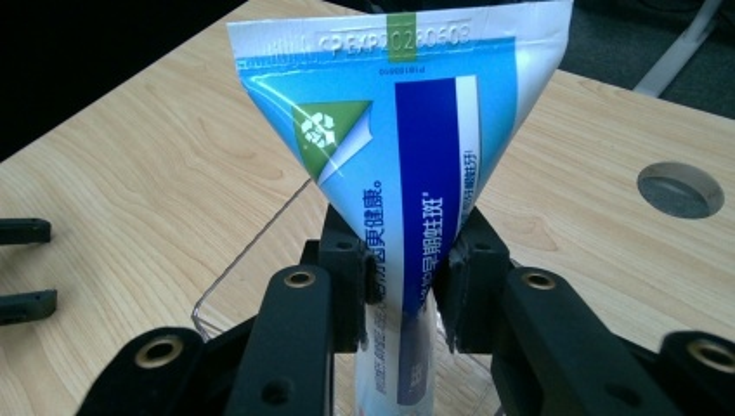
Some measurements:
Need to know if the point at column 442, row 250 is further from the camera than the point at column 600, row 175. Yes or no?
No

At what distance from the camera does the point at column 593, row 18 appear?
About 1356 millimeters

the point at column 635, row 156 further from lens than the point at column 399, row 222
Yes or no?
Yes

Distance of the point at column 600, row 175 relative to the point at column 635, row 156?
About 32 millimeters

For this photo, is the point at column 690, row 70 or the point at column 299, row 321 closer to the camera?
The point at column 299, row 321

